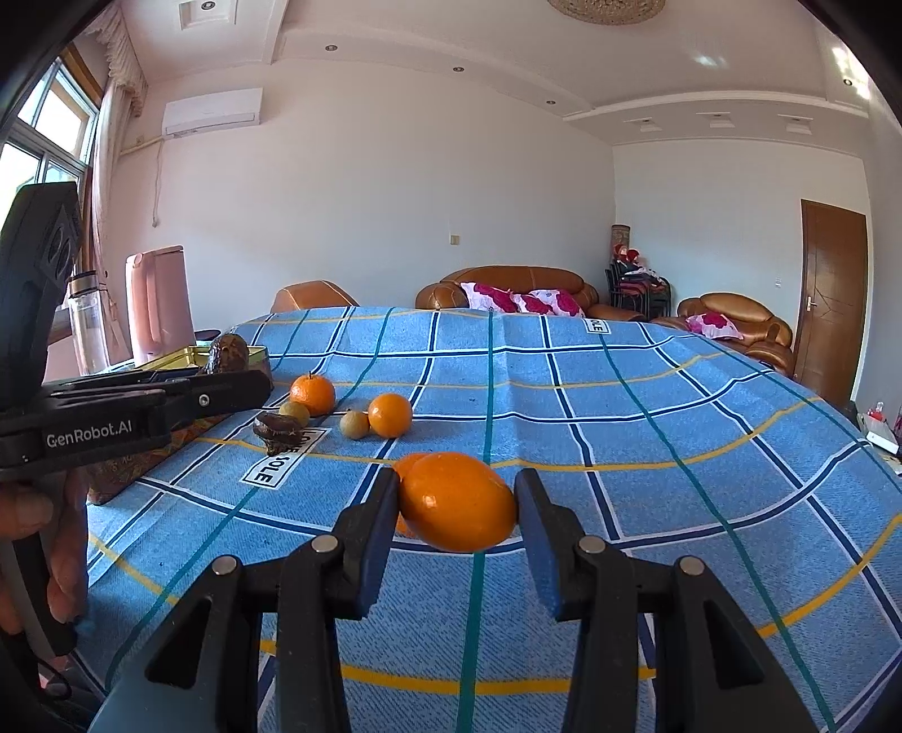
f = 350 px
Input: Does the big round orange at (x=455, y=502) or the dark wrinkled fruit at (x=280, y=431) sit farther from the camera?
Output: the dark wrinkled fruit
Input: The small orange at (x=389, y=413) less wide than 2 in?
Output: yep
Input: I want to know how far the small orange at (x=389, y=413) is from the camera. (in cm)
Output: 26.9 cm
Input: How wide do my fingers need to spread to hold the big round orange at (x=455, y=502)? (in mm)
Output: 39 mm
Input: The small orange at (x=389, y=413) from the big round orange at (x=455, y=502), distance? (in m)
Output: 0.175 m
